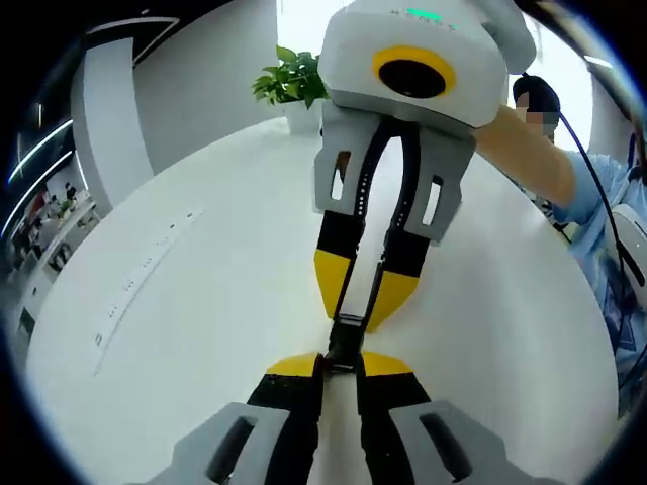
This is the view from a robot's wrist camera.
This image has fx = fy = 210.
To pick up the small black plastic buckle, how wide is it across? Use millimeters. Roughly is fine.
20 mm

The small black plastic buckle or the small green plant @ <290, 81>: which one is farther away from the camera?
The small green plant

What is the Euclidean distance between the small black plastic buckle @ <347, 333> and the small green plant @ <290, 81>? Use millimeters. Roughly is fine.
737 mm

